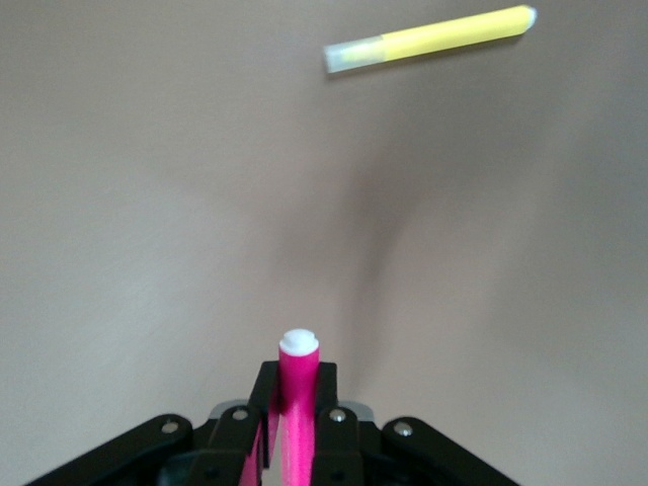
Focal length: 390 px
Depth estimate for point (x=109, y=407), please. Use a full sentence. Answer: From where the picture was taken, point (x=109, y=407) is about 27.3cm away.
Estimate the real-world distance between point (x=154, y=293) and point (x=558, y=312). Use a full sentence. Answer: The real-world distance between point (x=154, y=293) and point (x=558, y=312) is approximately 29.3cm.
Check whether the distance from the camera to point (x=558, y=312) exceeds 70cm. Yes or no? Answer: No.
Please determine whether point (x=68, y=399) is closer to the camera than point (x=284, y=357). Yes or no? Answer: No.
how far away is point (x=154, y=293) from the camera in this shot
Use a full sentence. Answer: From the look of it, point (x=154, y=293) is 26.0cm from the camera.
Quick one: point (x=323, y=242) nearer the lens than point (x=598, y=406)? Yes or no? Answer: Yes.
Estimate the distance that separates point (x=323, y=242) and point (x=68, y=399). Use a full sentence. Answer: A string stretched from point (x=323, y=242) to point (x=68, y=399) would measure 20.7cm.
